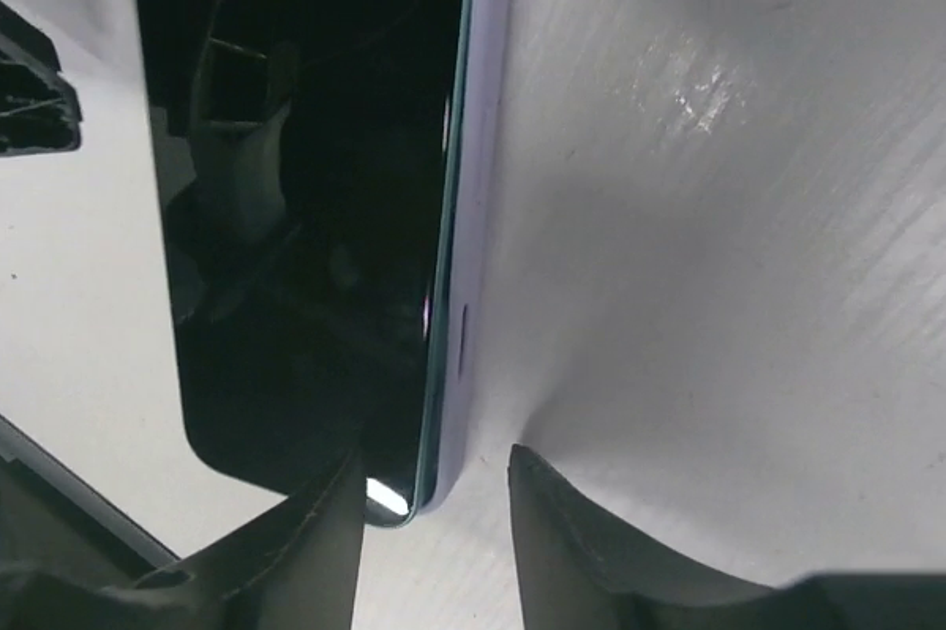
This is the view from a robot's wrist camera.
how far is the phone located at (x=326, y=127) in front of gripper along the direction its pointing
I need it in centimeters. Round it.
roughly 4 centimetres
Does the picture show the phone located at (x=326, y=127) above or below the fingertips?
above
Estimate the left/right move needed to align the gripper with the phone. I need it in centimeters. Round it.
2 centimetres to the left
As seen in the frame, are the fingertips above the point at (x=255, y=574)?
yes
